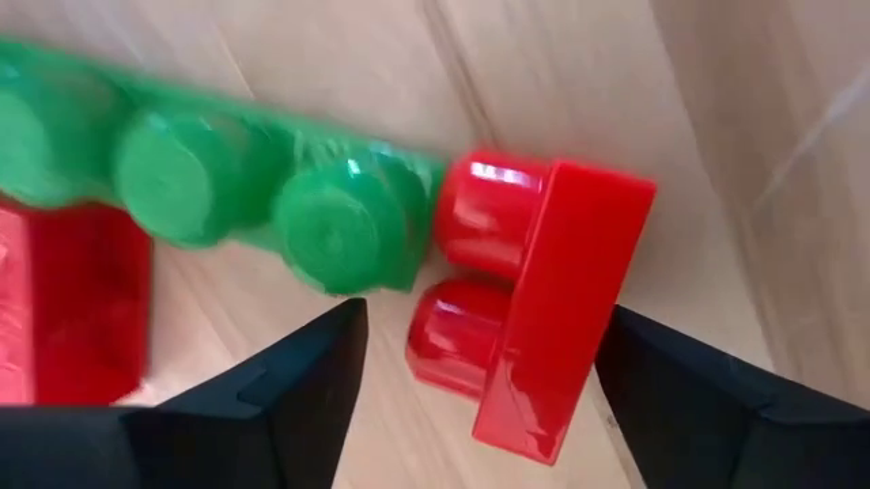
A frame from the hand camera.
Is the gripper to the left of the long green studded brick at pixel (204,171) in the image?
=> No.
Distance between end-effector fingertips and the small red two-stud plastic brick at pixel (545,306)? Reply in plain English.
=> Straight-line range from the fingertips to the small red two-stud plastic brick at pixel (545,306): 33 mm.
